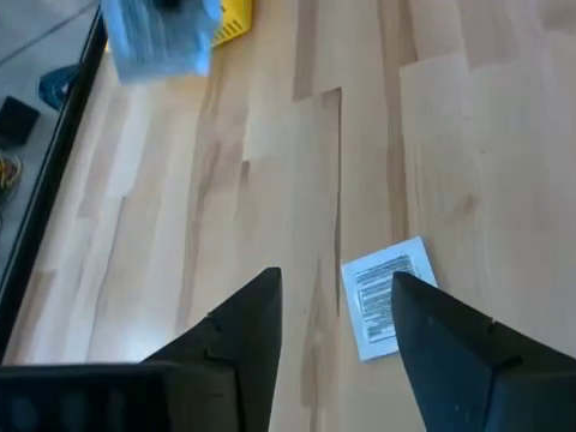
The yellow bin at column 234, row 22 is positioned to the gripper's left.
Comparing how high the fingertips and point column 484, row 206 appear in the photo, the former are lower.
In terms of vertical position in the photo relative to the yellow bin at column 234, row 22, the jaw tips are further down.
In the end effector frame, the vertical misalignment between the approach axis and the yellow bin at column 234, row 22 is 0.105 m up.
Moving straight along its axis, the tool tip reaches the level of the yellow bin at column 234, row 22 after 0.301 m.
